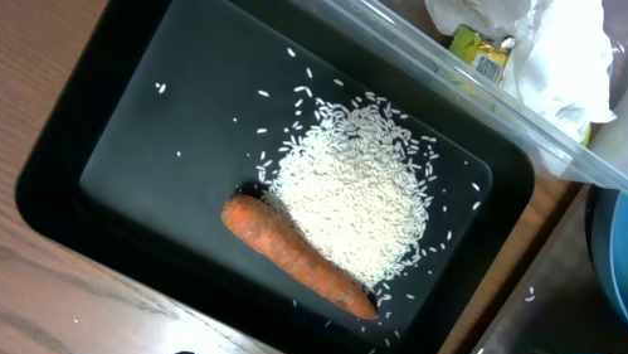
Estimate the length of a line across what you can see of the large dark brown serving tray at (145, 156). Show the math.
Actual size ~ 27.2 cm
Edge pixels: (74, 72), (482, 276)
Size in the image = sqrt((482 - 74)**2 + (276 - 72)**2) = 456 px
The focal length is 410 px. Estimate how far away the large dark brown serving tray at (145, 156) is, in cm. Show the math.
Depth = focal length * actual size / size in the image = 410 * 27.2 / 456 = 24.5 cm
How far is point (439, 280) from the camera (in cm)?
30.3
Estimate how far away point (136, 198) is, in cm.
27.1
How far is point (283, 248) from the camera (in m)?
0.26
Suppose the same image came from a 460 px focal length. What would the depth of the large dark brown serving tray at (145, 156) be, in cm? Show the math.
Depth = focal length * actual size / size in the image = 460 * 27.2 / 456 = 27.4 cm
